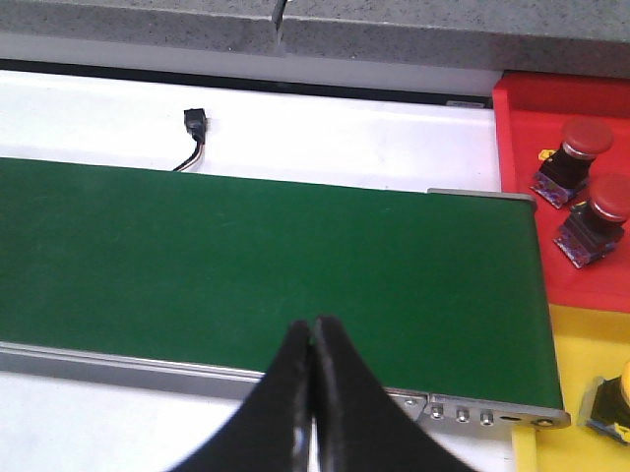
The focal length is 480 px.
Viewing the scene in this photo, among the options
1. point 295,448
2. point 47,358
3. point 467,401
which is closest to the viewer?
point 295,448

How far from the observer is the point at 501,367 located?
29.0 cm

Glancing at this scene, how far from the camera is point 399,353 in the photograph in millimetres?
297

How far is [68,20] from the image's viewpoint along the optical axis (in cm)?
48.4

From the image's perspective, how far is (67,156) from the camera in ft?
1.599

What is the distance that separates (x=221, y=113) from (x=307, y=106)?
9.1 centimetres

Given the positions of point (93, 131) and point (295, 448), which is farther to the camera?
point (93, 131)

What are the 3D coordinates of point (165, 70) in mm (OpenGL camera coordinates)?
(-162, 171, -541)

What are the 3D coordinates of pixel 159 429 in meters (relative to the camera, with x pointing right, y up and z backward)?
(-0.106, -0.142, -0.340)

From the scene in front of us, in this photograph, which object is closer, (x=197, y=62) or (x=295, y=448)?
(x=295, y=448)

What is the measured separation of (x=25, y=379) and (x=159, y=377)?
0.405ft

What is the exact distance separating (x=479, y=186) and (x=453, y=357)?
0.682 feet

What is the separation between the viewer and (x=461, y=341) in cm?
30.0

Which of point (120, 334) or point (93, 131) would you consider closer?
point (120, 334)

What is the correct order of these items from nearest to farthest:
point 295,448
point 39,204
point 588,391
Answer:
point 295,448 < point 588,391 < point 39,204

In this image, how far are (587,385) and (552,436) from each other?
47 millimetres

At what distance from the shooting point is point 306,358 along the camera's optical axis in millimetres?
92

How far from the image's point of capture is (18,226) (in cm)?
35.7

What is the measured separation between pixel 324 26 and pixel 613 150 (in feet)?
0.978

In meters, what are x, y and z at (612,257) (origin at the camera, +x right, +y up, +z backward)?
(0.247, -0.027, -0.402)

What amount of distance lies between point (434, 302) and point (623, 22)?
320 millimetres

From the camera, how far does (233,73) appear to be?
0.529 meters

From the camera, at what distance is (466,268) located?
1.075 feet
